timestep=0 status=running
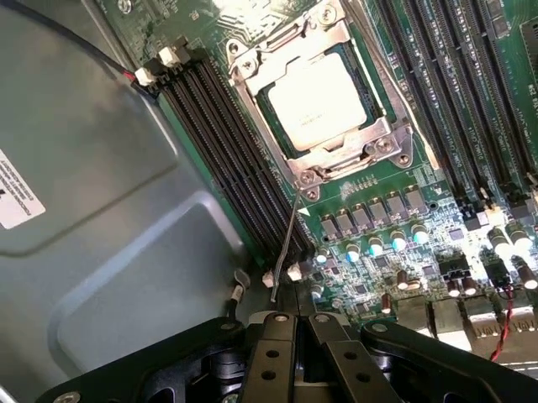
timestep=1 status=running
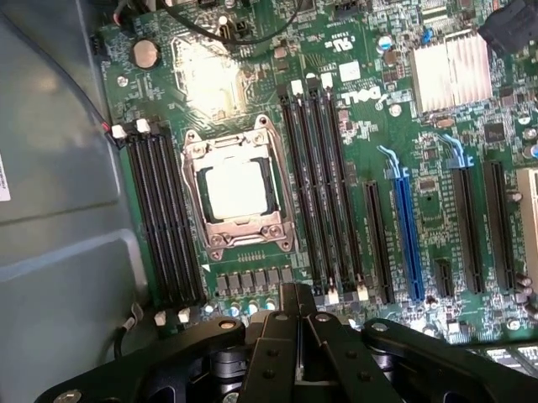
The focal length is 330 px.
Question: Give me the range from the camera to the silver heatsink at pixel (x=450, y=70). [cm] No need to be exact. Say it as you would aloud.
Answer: twenty-one centimetres

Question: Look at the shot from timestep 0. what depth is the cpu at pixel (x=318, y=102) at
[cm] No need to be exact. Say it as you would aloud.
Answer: seventeen centimetres

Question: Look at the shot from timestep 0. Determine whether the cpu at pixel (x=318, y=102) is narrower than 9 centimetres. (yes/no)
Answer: yes

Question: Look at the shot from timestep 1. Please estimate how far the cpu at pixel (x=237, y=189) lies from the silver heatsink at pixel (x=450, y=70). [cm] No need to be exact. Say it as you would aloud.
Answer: sixteen centimetres

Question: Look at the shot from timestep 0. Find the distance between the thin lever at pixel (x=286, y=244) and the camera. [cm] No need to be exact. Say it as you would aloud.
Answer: twenty-one centimetres

